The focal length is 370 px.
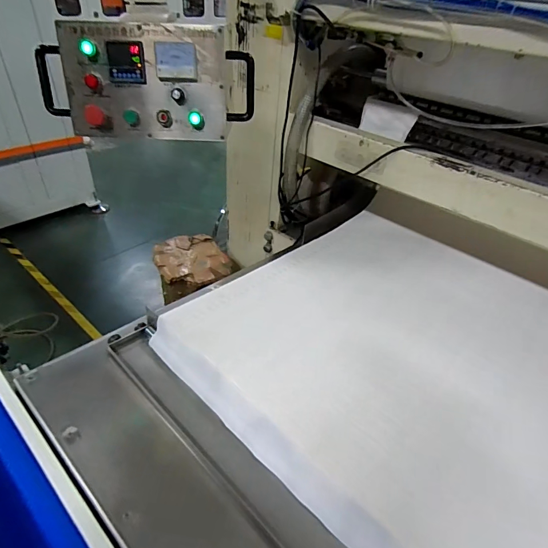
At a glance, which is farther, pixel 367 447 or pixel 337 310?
pixel 337 310

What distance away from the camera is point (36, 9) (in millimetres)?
1960

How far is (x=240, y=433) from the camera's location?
713mm

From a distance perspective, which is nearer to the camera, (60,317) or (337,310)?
(337,310)

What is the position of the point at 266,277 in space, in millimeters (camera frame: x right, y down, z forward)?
(-21, 9, 1050)

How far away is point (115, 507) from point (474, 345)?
89.9 cm

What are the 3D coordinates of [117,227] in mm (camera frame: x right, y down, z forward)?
(-1056, -315, 2470)

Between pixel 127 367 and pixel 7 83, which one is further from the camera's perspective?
pixel 7 83

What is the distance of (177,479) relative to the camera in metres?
0.66

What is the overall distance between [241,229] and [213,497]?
115.5cm

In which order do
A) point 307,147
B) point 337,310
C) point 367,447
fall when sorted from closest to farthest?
point 367,447, point 337,310, point 307,147

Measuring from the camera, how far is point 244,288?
982mm

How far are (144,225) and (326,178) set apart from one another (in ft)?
4.95

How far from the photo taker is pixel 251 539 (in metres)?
0.60

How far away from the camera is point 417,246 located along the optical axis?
134.8 centimetres

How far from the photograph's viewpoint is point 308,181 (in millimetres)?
1483

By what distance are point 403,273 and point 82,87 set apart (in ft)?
3.38

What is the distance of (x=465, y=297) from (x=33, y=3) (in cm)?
252.9

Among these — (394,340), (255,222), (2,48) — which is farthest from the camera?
(2,48)

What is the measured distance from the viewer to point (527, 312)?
1.10m

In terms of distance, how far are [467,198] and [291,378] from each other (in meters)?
0.64

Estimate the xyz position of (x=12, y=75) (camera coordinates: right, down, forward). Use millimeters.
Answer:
(-1456, -1106, 2035)

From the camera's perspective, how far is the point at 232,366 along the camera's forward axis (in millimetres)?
814
